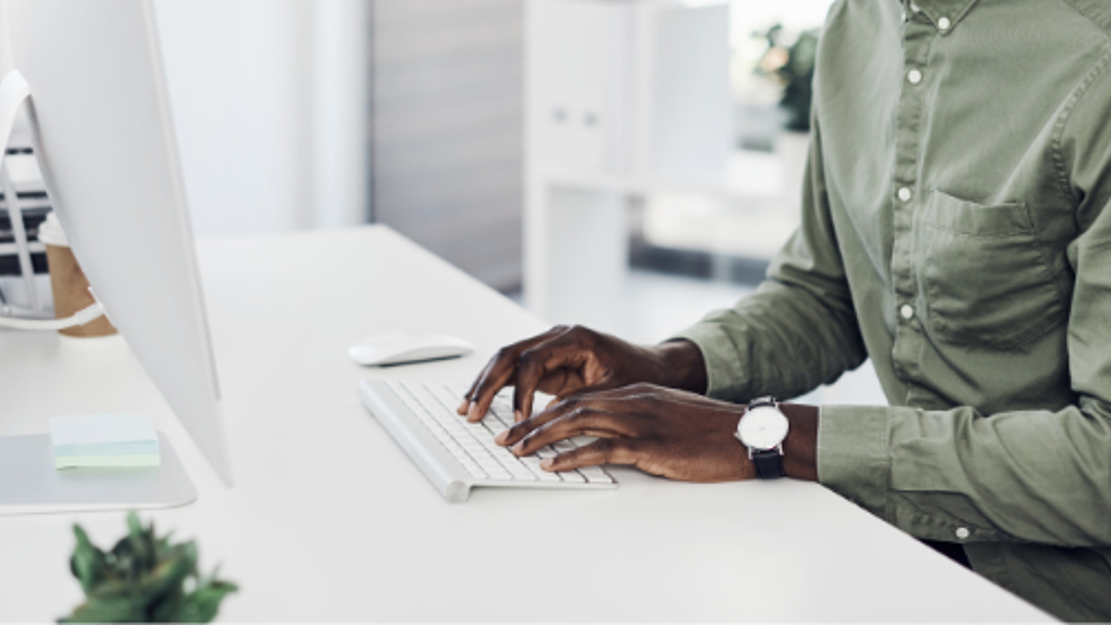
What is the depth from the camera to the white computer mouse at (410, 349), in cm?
138.8
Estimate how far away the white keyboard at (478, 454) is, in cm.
113.9
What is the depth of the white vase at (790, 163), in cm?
272.7
